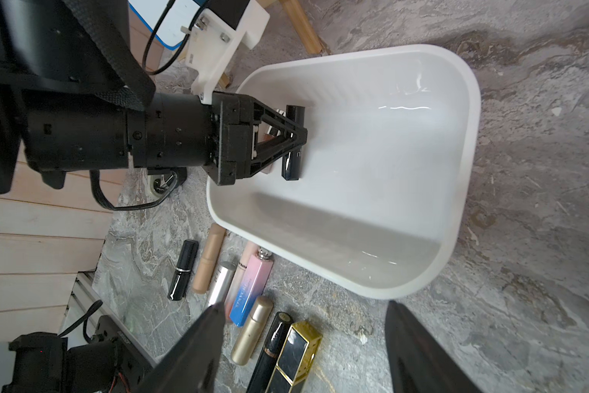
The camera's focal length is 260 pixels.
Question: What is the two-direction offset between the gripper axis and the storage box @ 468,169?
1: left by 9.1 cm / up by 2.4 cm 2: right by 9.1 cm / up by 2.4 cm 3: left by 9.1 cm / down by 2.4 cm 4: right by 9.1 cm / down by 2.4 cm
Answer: 2

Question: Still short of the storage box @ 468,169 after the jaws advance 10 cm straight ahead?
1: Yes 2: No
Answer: 2

